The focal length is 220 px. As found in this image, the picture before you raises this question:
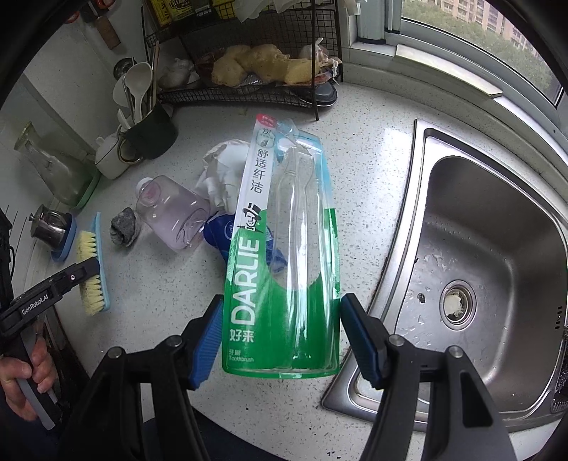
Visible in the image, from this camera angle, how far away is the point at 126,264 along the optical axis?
255 millimetres

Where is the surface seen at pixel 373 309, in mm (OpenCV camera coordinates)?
(82, 64, 186)

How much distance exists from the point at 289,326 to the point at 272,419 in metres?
0.147

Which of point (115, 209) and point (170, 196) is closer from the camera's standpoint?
point (170, 196)

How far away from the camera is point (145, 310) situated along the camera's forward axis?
0.225 metres

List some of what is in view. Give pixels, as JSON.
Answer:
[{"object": "empty green-and-clear toothbrush package", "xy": [284, 248]}, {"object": "steel sink", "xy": [489, 269]}, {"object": "wire rack", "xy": [248, 88]}]

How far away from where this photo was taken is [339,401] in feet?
0.513

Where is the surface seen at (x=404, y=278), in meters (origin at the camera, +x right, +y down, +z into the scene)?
(0.120, 0.037, 0.196)

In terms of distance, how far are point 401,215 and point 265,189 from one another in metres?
0.159

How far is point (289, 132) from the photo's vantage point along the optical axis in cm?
16.2

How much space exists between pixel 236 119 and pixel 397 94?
294 mm

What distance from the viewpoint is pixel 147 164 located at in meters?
0.327

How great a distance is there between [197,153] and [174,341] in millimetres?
308

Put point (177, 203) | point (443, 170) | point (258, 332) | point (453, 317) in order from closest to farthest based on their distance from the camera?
point (258, 332) < point (177, 203) < point (443, 170) < point (453, 317)

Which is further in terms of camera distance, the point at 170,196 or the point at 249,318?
the point at 170,196

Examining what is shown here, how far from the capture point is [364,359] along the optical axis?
7.4 centimetres

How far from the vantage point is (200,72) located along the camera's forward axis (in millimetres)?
302

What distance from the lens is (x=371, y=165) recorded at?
0.245 meters
